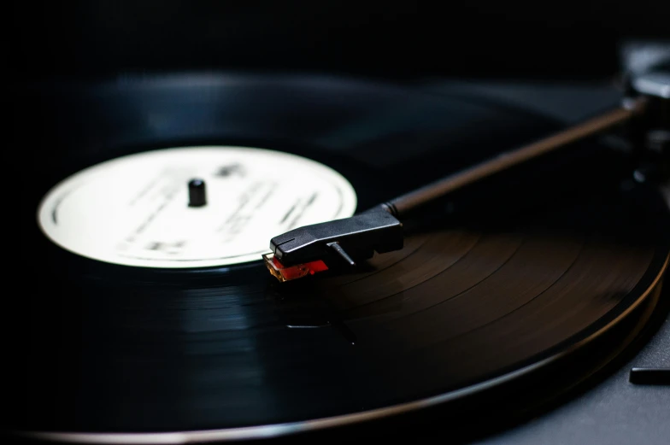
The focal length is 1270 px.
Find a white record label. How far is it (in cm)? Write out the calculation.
Pixel: (181, 231)
Opposite edges: (38, 218), (353, 190)
Size in the image = √((353 − 38)² + (218 − 190)²) = 316 px
Physical size ≈ 10.0 cm
Distance = focal length × physical size / size in the image = 1270 × 10.0 / 316 = 40.2 cm
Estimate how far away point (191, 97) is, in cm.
48.1
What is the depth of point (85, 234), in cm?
37.5
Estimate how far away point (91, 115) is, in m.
0.467
